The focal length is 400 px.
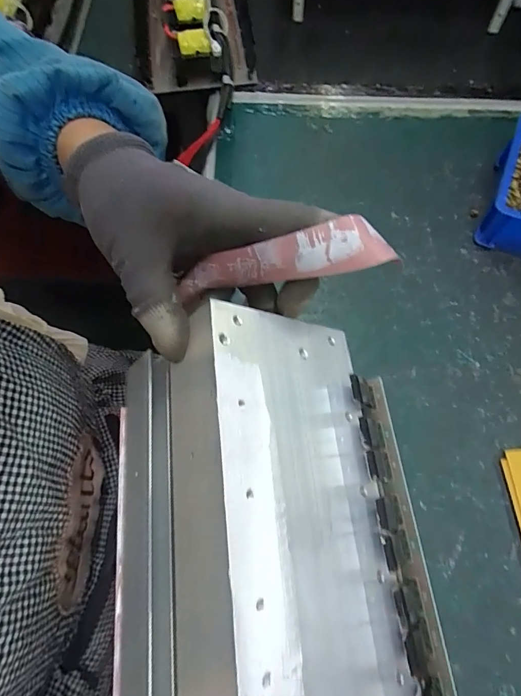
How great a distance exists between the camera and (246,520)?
0.17m

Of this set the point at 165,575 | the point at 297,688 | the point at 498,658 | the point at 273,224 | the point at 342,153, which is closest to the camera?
the point at 297,688

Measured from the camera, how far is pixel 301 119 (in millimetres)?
477

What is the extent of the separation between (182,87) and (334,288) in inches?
13.69

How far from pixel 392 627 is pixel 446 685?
0.03 metres

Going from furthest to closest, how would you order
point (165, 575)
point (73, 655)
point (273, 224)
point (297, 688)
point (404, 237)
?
point (404, 237) > point (73, 655) > point (165, 575) > point (273, 224) > point (297, 688)

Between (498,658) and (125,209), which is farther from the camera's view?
(498,658)

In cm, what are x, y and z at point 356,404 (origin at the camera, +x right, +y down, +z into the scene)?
(5.8, 3.3, 24.1)

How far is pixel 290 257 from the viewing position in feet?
0.68

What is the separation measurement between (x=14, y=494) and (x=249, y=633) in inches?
5.85

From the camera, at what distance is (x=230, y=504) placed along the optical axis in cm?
16.6

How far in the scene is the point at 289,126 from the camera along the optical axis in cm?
48.3

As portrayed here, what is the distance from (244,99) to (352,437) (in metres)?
0.45

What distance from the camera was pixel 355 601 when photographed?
0.660 feet

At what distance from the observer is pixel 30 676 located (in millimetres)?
238

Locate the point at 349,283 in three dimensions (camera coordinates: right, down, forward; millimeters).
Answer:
(89, -65, 391)

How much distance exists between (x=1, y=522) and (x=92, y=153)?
0.643 ft

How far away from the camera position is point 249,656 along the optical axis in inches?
5.90

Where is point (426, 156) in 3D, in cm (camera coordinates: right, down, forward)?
(19.3, -22.4, 45.3)

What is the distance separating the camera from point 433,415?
343 millimetres

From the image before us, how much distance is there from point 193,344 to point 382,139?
409mm

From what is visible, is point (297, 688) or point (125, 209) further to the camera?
point (125, 209)
